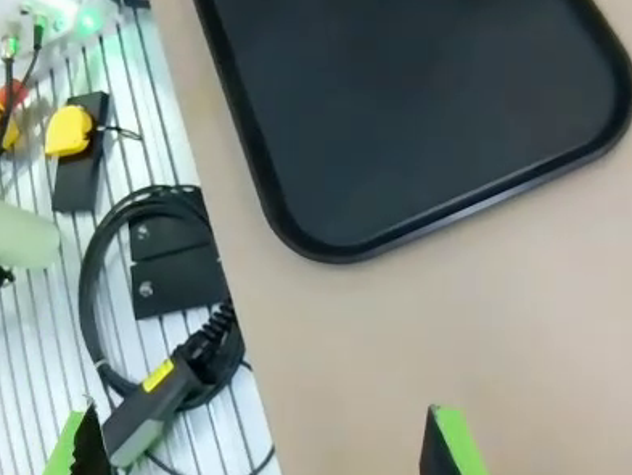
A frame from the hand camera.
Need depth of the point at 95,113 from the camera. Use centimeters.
65.2 cm
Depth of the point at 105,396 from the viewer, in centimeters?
59.7 cm
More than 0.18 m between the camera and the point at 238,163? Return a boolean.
True
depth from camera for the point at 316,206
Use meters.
0.390 m
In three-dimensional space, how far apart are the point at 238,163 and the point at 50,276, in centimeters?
37.3 cm
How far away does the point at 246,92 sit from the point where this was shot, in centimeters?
42.8 cm
